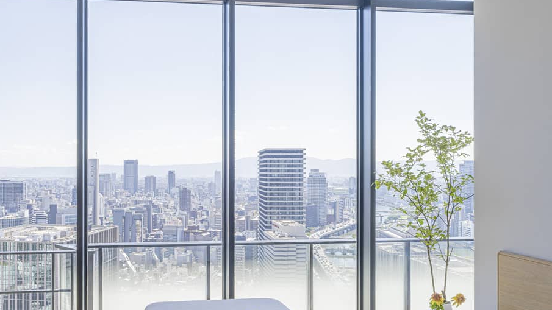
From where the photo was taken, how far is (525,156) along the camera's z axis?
120 inches

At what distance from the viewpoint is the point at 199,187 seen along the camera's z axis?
12.3 ft

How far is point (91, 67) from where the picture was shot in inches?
140

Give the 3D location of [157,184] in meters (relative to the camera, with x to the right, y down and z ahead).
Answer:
(-0.90, 0.22, 3.66)

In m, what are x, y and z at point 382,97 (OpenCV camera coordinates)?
(0.81, -0.45, 4.11)

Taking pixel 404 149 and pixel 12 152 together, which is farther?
pixel 404 149

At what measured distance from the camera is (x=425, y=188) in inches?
138

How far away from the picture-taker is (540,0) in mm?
3003

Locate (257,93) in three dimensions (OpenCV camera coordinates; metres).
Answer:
(-0.16, -0.47, 3.89)

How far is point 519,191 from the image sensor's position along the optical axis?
3.07 metres

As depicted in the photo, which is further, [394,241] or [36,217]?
[394,241]

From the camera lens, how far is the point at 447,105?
14.1 feet

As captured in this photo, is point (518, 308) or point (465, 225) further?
point (465, 225)

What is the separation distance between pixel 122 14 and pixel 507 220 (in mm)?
2926

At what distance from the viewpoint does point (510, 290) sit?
10.0 ft

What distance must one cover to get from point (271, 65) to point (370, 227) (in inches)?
57.4

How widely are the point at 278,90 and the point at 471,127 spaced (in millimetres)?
1611

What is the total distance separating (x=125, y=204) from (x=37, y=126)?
860mm

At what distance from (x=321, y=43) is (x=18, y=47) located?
229cm

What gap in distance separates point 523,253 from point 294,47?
6.94 ft

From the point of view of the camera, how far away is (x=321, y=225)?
13.1 feet
